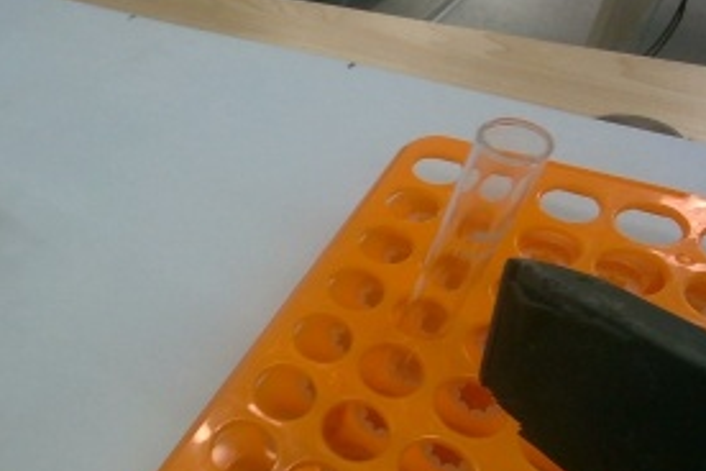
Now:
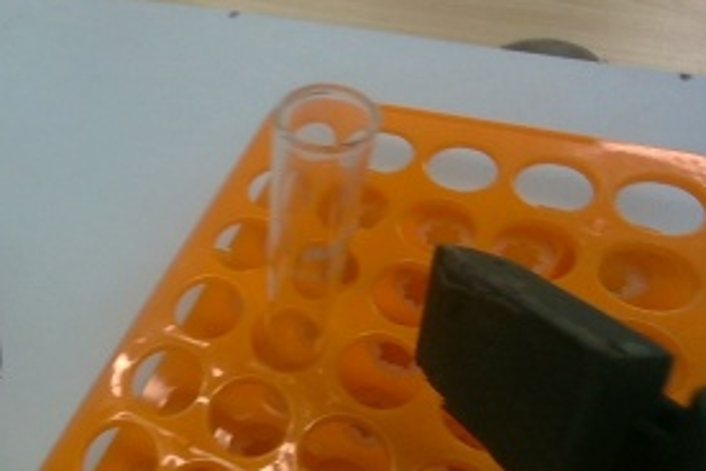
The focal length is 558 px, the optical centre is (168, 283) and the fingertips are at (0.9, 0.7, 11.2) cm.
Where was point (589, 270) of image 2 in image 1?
[677, 292]
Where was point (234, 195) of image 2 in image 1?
[375, 208]
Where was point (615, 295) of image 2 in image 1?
[697, 313]
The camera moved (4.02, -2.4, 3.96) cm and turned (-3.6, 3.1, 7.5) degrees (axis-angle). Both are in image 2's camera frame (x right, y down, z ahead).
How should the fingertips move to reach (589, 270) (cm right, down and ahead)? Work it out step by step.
Same point in image 1: (677, 292)
Lens distortion: small
Corrected for the turn = (677, 292) rotated by (3.6, -3.1, -7.5) degrees = (621, 195)
Shift in y = 195 - 270 = -75 px
Pixels from centre = 195 - 283 = -88 px
Depth = (focal length * move down - pixels from centre * move ahead) / shift = (558 * (-2.4) - (-88) * 3.96) / (-75) = (-1339.2 - (-348.48)) / (-75) = -990.72 / (-75) = 13.2 cm
Right of the camera = (x - centre x) * depth / focal length = (589 - 168) * 13.2 / 558 = 10.0 cm
Down from the camera = (y - centre y) * depth / focal length = (270 - 283) * 13.2 / 558 = -0.3 cm
Offset = (right, down, depth) - fingertips = (10.0, -0.3, 13.2) - (0.9, 0.7, 11.2) = (9.1, -1.0, 2.0) cm
Is that point where the fingertips would close? no
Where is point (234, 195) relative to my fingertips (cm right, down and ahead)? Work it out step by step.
Same point in image 1: (375, 208)
Lens distortion: small
Corrected for the turn = (375, 208) rotated by (3.6, -3.1, -7.5) degrees = (330, 149)
Shift in x = 330 - 234 = 96 px
Pixels from centre = 330 - 168 = 162 px
Depth = (focal length * move right - pixels from centre * move ahead) / shift = (558 * 4.02 - 162 * 3.96) / 96 = (2243.16 - 641.52) / 96 = 1601.64 / 96 = 16.7 cm
Right of the camera = (x - centre x) * depth / focal length = (234 - 168) * 16.7 / 558 = 2.0 cm
Down from the camera = (y - centre y) * depth / focal length = (195 - 283) * 16.7 / 558 = -2.6 cm
Offset = (right, down, depth) - fingertips = (2.0, -2.6, 16.7) - (0.9, 0.7, 11.2) = (1.1, -3.3, 5.5) cm
Is that point where the fingertips would close? no
